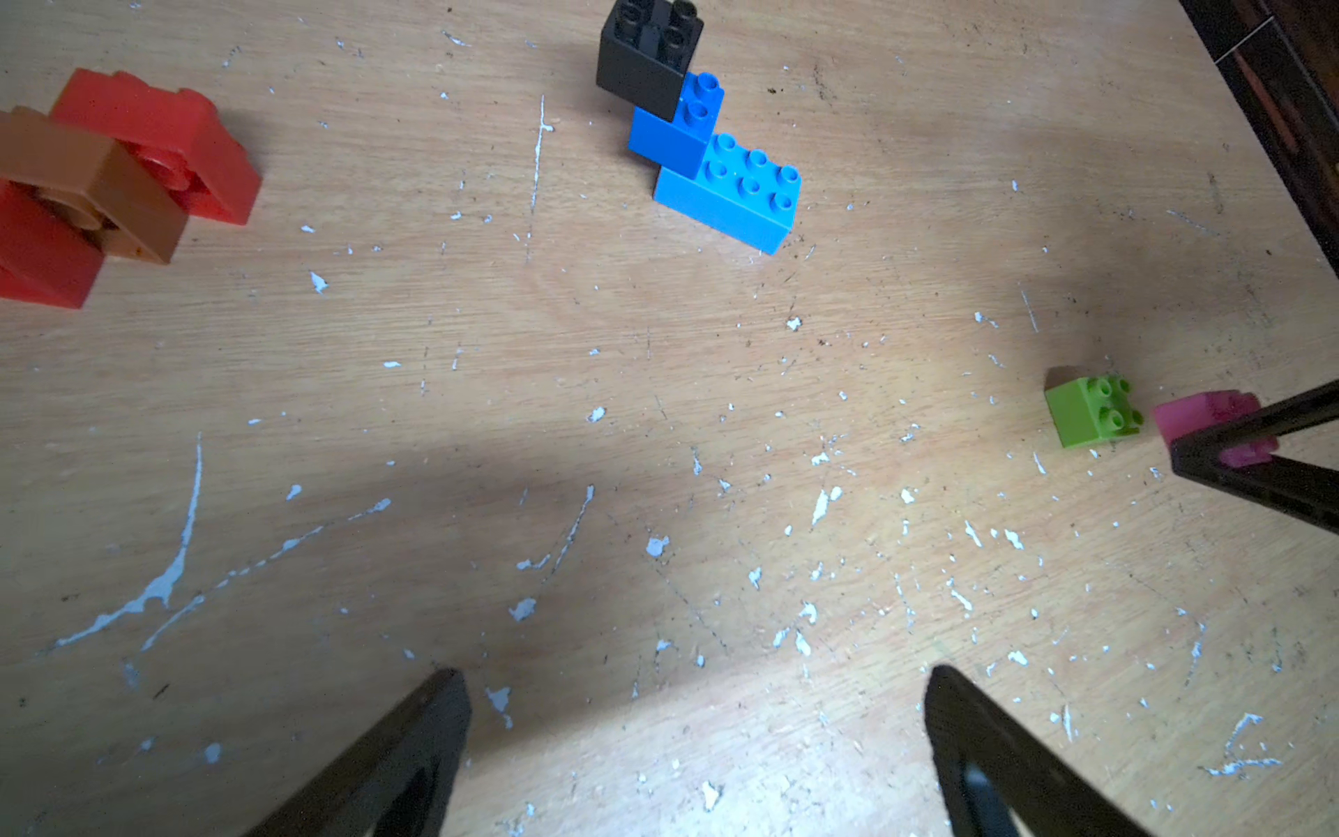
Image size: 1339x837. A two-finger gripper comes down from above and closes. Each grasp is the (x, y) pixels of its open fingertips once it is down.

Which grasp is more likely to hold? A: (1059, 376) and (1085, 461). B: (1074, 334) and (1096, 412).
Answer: A

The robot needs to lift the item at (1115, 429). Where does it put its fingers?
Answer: [[1054, 365], [1102, 467]]

